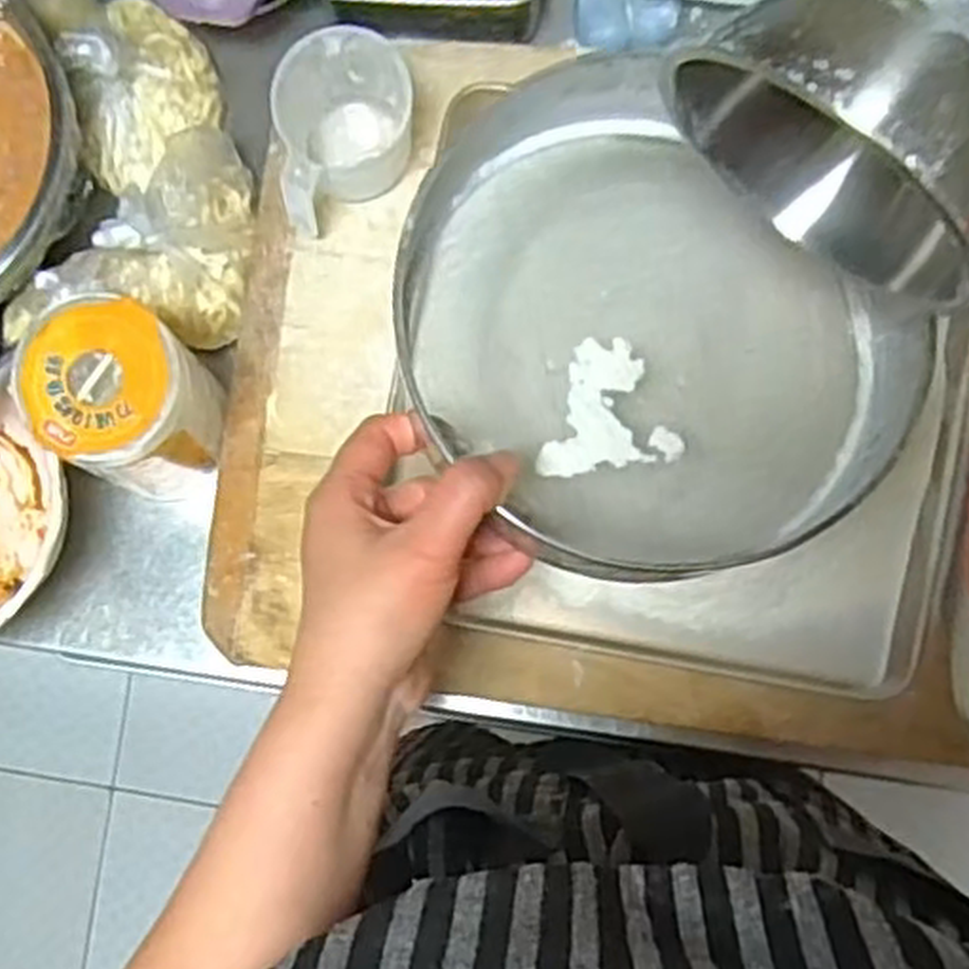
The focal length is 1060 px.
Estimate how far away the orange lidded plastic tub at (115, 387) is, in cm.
56.0
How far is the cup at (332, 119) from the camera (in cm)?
56.6
